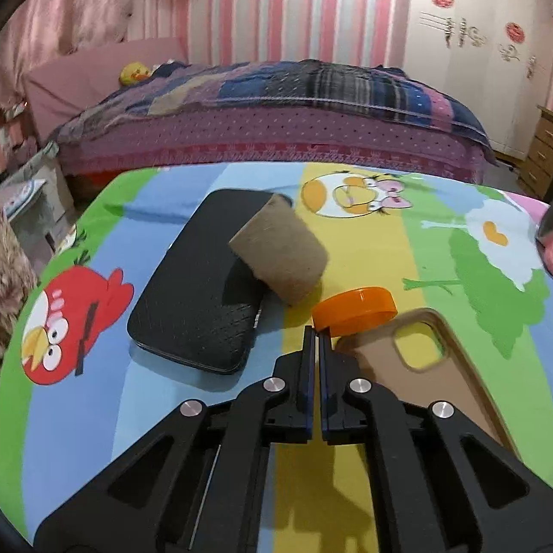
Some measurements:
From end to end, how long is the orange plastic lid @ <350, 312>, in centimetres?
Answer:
3.6 centimetres.
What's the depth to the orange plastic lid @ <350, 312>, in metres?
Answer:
0.107 metres.
